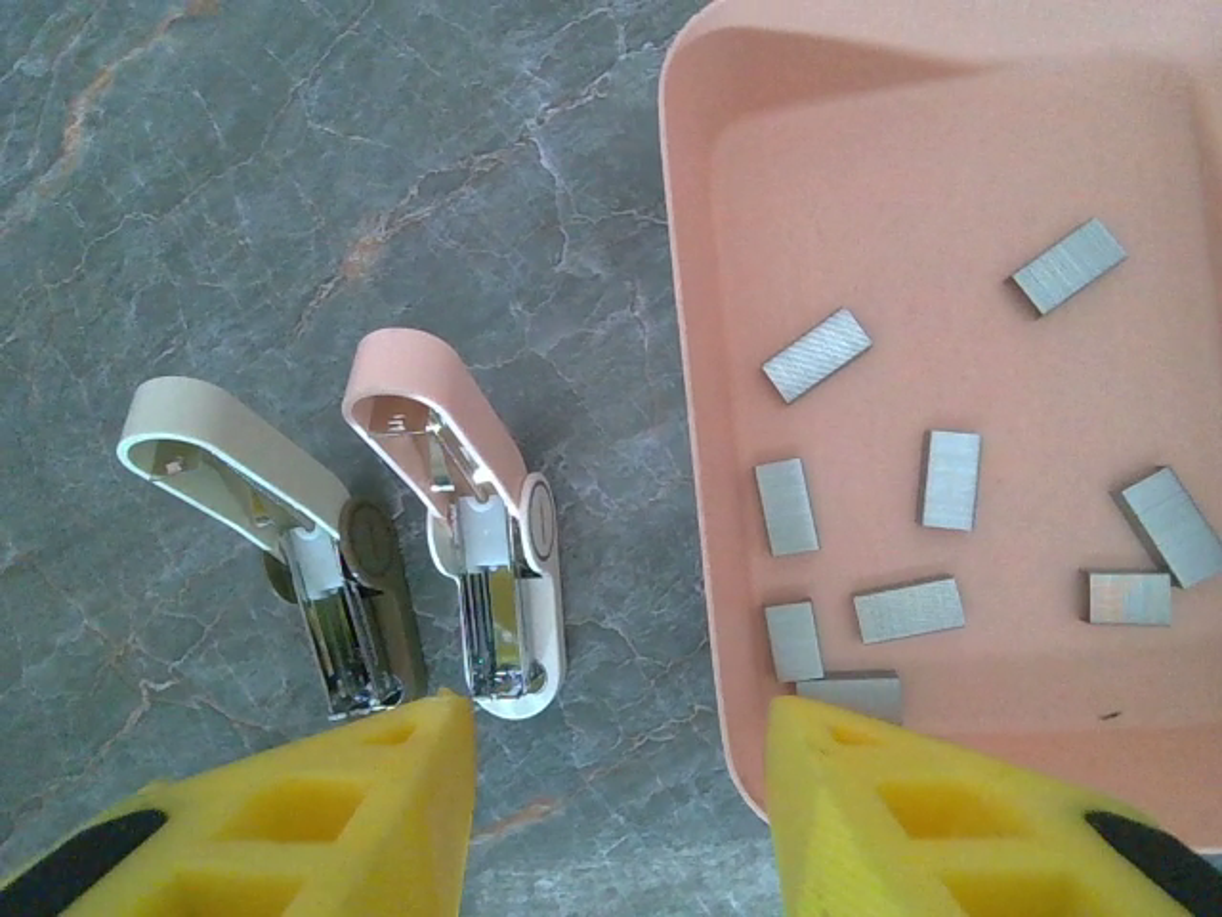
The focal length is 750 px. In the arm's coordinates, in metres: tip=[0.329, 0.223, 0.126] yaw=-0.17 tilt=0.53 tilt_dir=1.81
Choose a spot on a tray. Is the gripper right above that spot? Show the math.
Tray: at (917, 191)
Going straight down, the gripper lands at: (691, 628)
Error right in the picture ≈ 0.052 m
Error up in the picture ≈ 0.104 m
Picture right, in the arm's axes = (cos(yaw), sin(yaw)) = (cos(-0.17), sin(-0.17)) = (0.986, -0.169)
Picture up, in the arm's axes = (-sin(yaw), cos(yaw)) = (0.169, 0.986)
Move = error right * picture right + error up * picture up = 0.052 * (0.986, -0.169) + 0.104 * (0.169, 0.986) = (0.069, 0.094) m
Goal = tip + move = (0.329, 0.223) + (0.069, 0.094) = (0.398, 0.317) m
Distance to move = sqrt(0.069^2 + 0.094^2) = 0.117 m
Lined up (within 0.02 m)? 0.117 >= 0.02, so no
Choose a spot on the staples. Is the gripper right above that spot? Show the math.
Staples: at (820, 352)
Going straight down, the gripper lands at: (691, 628)
Error right in the picture ≈ 0.028 m
Error up in the picture ≈ 0.064 m
Picture right, in the arm's axes = (cos(yaw), sin(yaw)) = (cos(-0.17), sin(-0.17)) = (0.986, -0.169)
Picture up, in the arm's axes = (-sin(yaw), cos(yaw)) = (0.169, 0.986)
Move = error right * picture right + error up * picture up = 0.028 * (0.986, -0.169) + 0.064 * (0.169, 0.986) = (0.038, 0.058) m
Goal = tip + move = (0.329, 0.223) + (0.038, 0.058) = (0.367, 0.281) m
Distance to move = sqrt(0.038^2 + 0.058^2) = 0.069 m
Lined up (within 0.02 m)? 0.069 >= 0.02, so no
